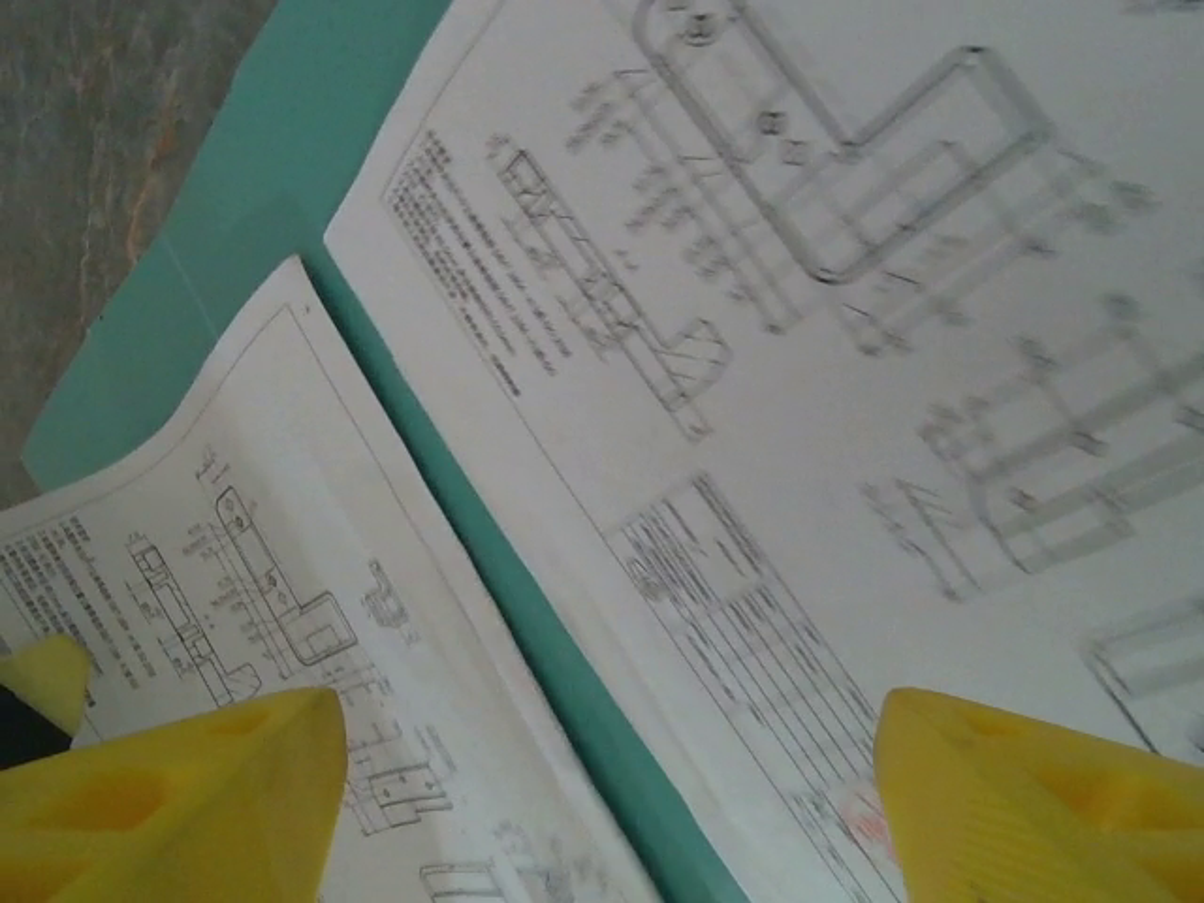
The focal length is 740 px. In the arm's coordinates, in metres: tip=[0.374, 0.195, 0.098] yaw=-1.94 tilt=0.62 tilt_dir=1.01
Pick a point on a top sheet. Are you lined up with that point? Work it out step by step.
Top sheet: pixel (796, 320)
Going straight down, the gripper lands at: (821, 516)
Gap right in the picture ≈ -0.008 m
Gap up in the picture ≈ 0.039 m
Picture right, in the arm's axes = (cos(yaw), sin(yaw)) = (cos(-1.94), sin(-1.94)) = (-0.361, -0.933)
Picture up, in the arm's axes = (-sin(yaw), cos(yaw)) = (0.933, -0.361)
Move = gap right · picture right + gap up · picture up = -0.008 · (-0.361, -0.933) + 0.039 · (0.933, -0.361) = (0.039, -0.007) m
Target = tip + move = (0.374, 0.195) + (0.039, -0.007) = (0.413, 0.188) m
Length of the move = √(0.039² + (-0.007)²) = 0.040 m
Lined up (within 0.02 m)? 0.040 ≥ 0.02, so no
